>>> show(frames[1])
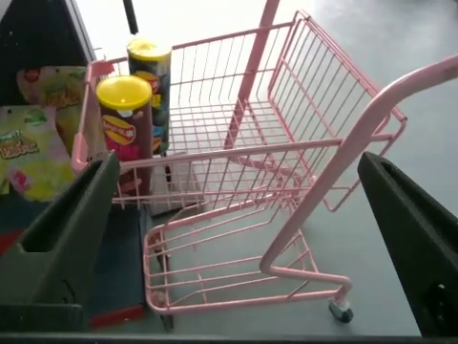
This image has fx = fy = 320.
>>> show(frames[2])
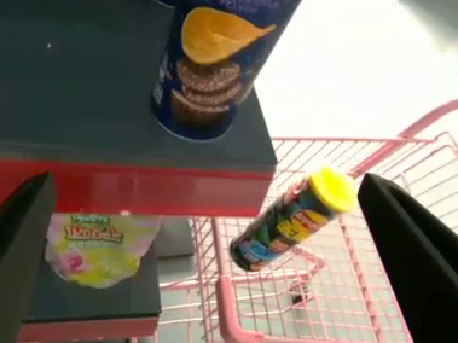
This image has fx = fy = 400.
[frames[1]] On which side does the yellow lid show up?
left
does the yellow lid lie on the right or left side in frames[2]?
right
